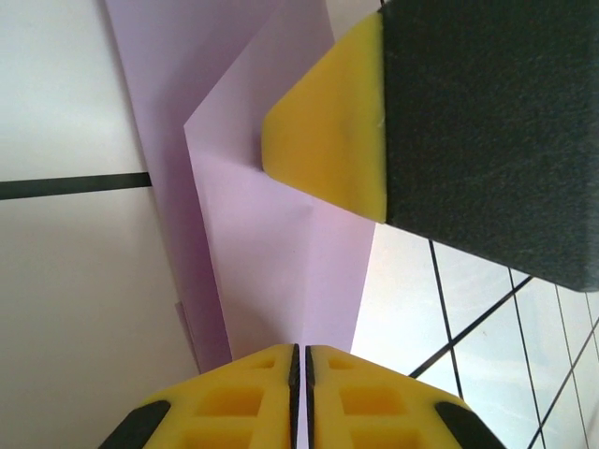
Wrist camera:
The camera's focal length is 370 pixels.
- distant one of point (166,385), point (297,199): point (297,199)
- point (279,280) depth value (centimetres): 12.4
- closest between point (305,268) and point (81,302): point (81,302)
